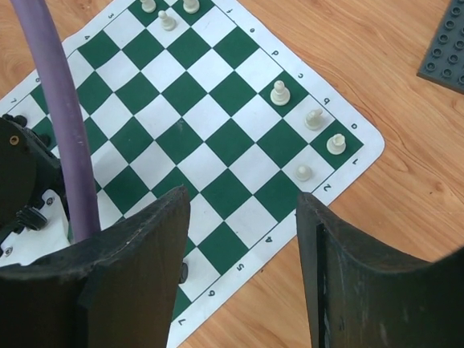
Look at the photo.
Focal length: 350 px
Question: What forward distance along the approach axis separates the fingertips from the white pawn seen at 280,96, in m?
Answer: Roughly 0.182 meters.

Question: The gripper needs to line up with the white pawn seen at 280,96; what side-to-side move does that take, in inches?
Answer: I'd say 1.2 inches to the right.

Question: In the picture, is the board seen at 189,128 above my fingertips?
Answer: Yes.

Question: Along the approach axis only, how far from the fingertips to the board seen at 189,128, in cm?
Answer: Close to 16.7 centimeters.

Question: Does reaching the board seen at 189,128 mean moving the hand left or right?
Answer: Left for the board seen at 189,128.

